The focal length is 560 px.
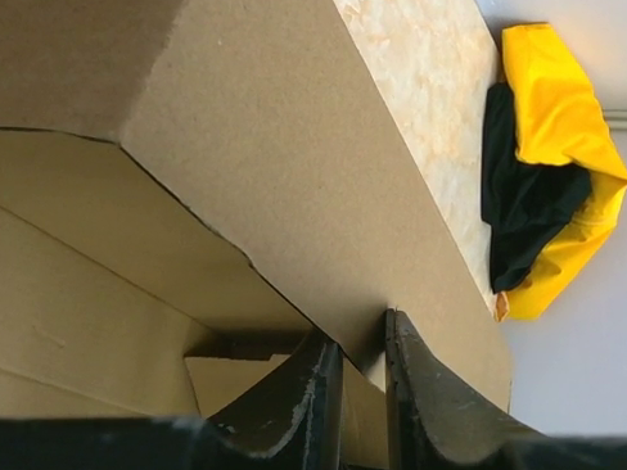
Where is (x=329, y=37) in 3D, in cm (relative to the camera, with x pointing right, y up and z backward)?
(0.4, 4.3, -12.3)

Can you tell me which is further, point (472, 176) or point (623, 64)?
point (623, 64)

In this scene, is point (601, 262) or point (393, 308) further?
point (601, 262)

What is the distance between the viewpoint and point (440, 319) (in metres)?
0.183

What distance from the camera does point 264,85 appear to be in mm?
106

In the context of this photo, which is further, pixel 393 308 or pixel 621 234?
pixel 621 234

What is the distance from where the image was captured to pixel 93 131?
0.272 feet

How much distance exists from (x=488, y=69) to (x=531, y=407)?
55.9 centimetres

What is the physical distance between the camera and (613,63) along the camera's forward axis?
30.80 inches

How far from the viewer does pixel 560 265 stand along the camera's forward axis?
865 mm

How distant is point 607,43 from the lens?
2.423ft

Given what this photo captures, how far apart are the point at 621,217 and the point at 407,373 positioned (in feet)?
3.091

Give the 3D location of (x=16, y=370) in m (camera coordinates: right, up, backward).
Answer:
(-0.129, -0.059, -0.251)

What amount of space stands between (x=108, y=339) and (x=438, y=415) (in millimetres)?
243

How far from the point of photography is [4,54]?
101 millimetres

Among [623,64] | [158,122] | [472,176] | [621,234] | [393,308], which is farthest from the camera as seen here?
[621,234]

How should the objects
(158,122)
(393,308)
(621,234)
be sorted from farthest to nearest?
(621,234), (393,308), (158,122)

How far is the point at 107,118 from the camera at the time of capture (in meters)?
0.083

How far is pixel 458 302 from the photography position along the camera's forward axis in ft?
0.650

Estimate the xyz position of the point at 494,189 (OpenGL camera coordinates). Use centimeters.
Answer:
(25.8, 6.5, -77.3)

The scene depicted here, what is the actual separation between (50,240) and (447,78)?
0.487 metres

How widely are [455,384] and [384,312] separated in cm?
5.3

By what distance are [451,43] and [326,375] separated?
0.591m
